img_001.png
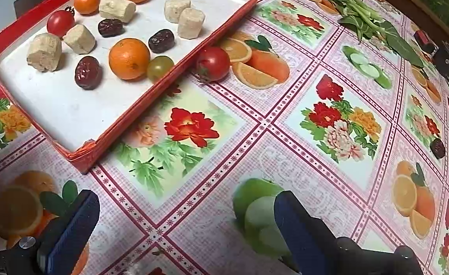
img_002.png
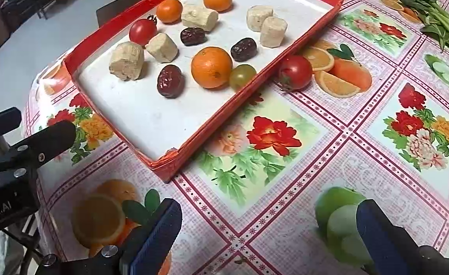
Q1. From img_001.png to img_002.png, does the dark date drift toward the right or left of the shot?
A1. right

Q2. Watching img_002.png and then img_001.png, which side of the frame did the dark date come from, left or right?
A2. right

